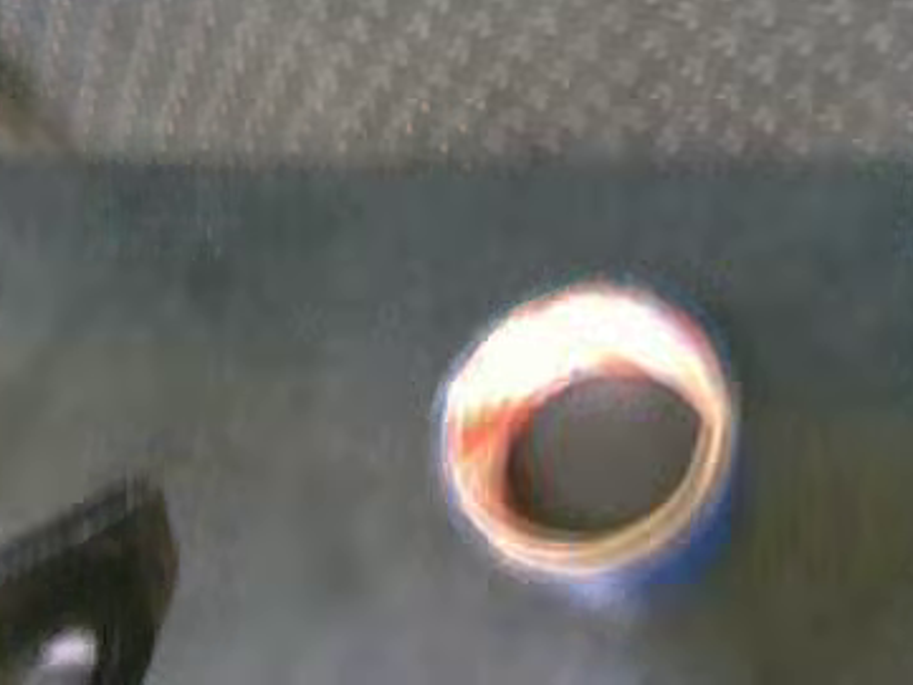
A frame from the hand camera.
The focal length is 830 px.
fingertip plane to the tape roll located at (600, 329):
16.1 cm
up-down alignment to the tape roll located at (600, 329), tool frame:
down: 8.8 cm
